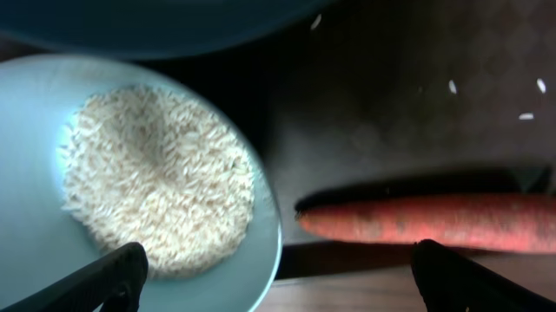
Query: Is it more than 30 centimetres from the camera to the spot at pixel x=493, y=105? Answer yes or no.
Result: No.
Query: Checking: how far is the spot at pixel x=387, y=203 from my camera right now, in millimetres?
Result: 137
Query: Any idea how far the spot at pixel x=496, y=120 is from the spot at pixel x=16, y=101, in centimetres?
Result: 20.7
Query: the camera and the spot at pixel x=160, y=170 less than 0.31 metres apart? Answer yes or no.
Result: Yes.
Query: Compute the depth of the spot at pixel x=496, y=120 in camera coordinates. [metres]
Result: 0.137
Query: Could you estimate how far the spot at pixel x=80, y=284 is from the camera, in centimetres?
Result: 6.4
